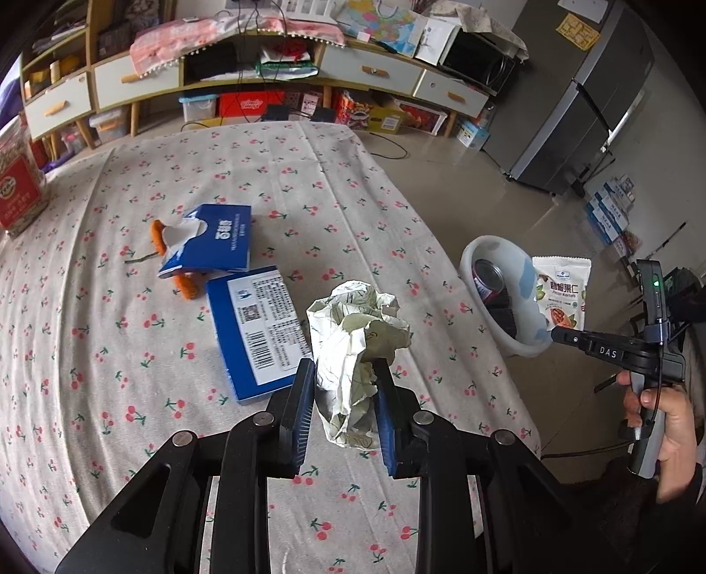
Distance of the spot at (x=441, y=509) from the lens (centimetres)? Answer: 4.2 centimetres
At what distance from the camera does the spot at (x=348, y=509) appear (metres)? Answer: 0.144 metres
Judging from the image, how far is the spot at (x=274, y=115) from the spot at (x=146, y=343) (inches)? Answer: 35.2 inches
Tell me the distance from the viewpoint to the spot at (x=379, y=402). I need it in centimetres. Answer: 9.1 centimetres
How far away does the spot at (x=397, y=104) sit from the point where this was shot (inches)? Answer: 43.2 inches
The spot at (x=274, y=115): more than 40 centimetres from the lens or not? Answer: yes
